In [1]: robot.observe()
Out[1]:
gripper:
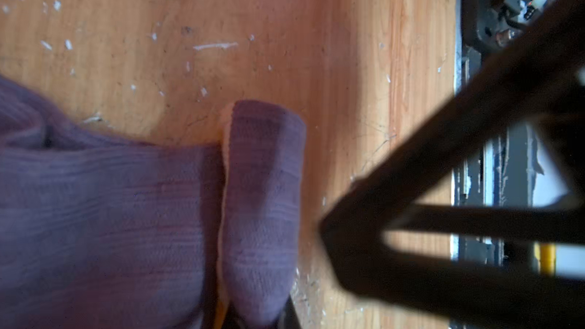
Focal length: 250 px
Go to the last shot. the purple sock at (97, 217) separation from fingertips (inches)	2.5
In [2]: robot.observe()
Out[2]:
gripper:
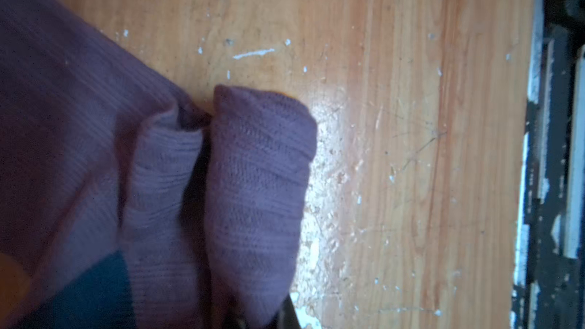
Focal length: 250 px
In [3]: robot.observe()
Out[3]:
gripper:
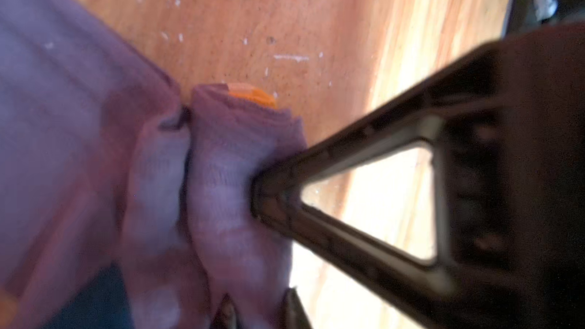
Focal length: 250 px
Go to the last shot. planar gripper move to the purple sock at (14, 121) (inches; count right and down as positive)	-3.1, -2.5
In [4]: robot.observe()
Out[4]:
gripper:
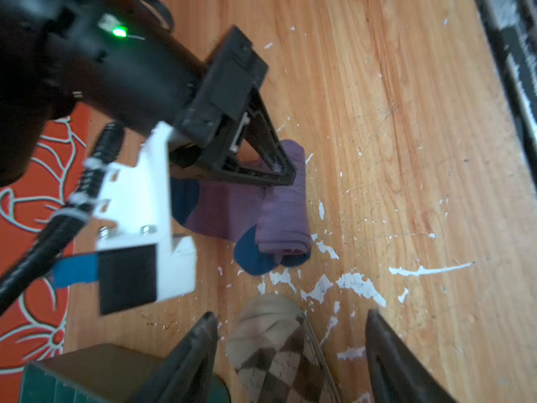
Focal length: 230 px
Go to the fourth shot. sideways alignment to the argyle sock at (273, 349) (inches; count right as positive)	-0.4
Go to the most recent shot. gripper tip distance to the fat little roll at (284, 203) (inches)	4.1
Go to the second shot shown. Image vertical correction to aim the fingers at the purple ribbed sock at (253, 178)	up
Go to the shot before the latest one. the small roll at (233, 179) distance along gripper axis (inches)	0.8
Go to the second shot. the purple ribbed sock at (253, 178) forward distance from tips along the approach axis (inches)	0.3
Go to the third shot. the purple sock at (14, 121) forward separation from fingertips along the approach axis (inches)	0.7
